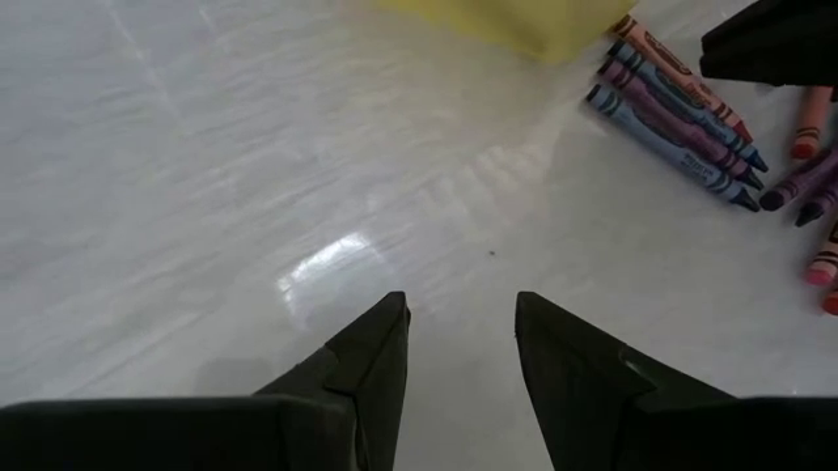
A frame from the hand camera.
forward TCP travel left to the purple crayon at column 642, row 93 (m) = 0.10
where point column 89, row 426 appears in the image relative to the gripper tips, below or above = below
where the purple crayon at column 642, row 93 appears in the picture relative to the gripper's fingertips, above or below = above
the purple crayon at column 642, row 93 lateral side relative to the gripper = right
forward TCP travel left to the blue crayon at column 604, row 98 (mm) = 102
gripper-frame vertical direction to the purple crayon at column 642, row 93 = up
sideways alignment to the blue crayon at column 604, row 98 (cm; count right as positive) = 7
